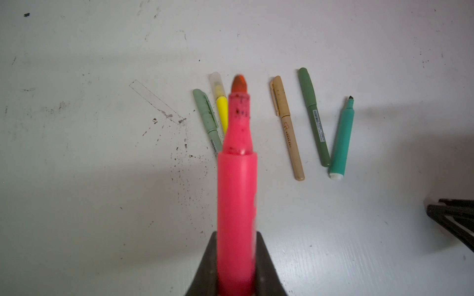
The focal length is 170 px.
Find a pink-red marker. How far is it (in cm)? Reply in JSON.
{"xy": [237, 179], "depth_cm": 6.0}
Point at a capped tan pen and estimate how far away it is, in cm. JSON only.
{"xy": [287, 128], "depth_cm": 21.4}
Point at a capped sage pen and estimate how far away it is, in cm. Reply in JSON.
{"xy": [206, 112], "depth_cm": 20.5}
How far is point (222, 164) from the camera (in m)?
0.062
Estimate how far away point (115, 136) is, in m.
0.194
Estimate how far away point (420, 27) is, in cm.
31.4
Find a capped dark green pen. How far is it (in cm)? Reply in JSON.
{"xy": [313, 115], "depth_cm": 22.3}
